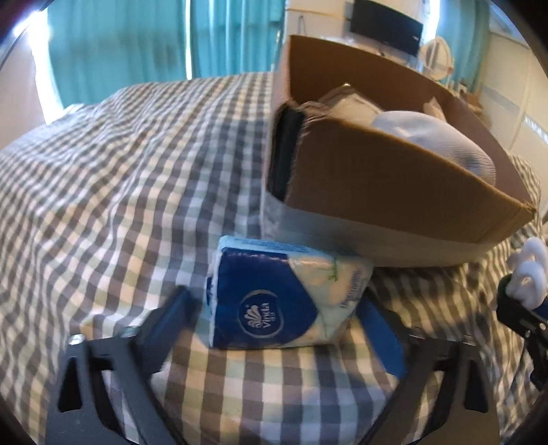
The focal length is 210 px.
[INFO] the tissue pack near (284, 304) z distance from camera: 8.2 cm
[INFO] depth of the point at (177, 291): 9.9 cm
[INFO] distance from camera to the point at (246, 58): 145.4 cm
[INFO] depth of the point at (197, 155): 18.2 cm
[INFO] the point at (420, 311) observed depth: 11.7 cm
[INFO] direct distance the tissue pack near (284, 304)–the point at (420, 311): 11.2 cm
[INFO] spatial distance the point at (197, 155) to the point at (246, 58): 199.1 cm
